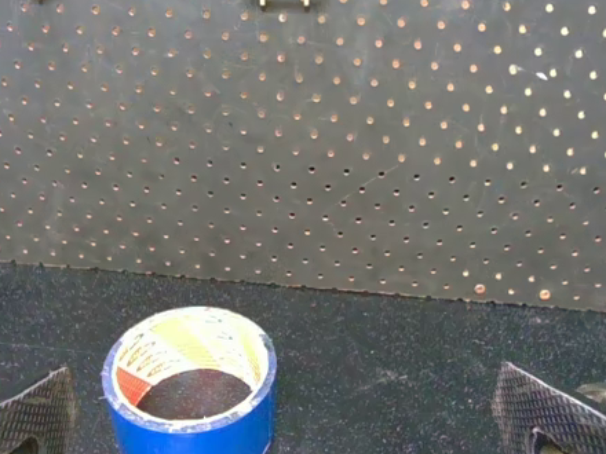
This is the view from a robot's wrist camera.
depth of the spot at column 17, row 384
Answer in a sentence. The distance between the lens and the spot at column 17, row 384 is 27.7 cm.
depth of the spot at column 48, row 4
Answer in a sentence. The distance between the lens and the spot at column 48, row 4 is 29.9 cm.
depth of the spot at column 36, row 127
Answer in a sentence. The distance between the lens and the spot at column 36, row 127 is 33.8 cm.
depth of the spot at column 48, row 124
Answer in a sentence. The distance between the lens and the spot at column 48, row 124 is 33.6 cm.
depth of the spot at column 599, row 8
Answer in a sentence. The distance between the lens and the spot at column 599, row 8 is 27.8 cm.
depth of the spot at column 113, row 301
Answer in a sentence. The distance between the lens and the spot at column 113, row 301 is 35.3 cm.
Roughly how far is the spot at column 48, row 124 from the spot at column 48, row 4 in the actual scene? Answer in a sentence. Measured in 3D, the distance from the spot at column 48, row 124 to the spot at column 48, row 4 is 8.4 cm.
If you measured straight from the spot at column 17, row 384 to the spot at column 113, row 301 with a ruler, what would you get? Answer in a sentence. The distance separating the spot at column 17, row 384 and the spot at column 113, row 301 is roughly 9.1 cm.
